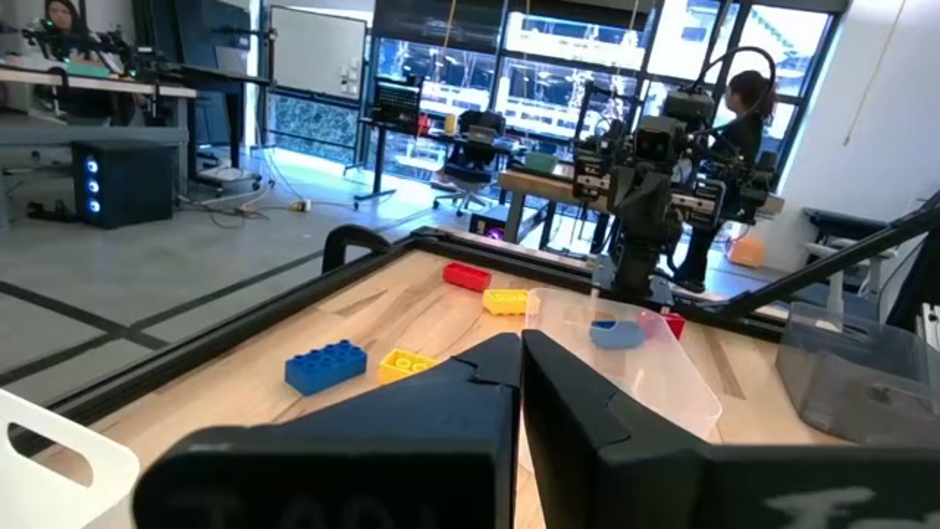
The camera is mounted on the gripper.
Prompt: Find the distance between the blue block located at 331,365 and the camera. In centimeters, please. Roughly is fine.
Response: 41cm.

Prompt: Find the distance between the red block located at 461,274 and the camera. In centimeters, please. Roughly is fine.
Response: 70cm.

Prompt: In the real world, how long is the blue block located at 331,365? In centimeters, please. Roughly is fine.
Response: 7cm.

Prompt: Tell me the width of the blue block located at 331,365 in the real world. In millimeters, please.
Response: 35mm.

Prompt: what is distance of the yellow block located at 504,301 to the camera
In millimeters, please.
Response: 628mm.

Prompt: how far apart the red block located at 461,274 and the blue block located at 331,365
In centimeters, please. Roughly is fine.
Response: 31cm.

